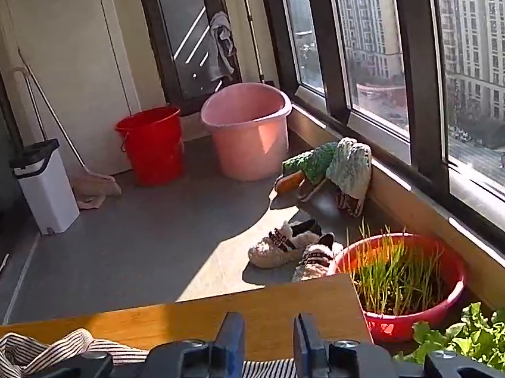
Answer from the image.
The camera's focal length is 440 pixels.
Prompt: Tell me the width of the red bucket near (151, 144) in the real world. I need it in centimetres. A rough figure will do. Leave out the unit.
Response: 29

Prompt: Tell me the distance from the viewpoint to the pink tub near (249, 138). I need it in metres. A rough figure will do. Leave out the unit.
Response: 1.88

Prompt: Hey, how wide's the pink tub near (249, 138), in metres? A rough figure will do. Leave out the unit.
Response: 0.35

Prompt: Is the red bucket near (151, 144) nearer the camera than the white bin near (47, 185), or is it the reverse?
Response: white bin

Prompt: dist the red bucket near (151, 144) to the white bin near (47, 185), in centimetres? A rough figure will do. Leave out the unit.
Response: 54

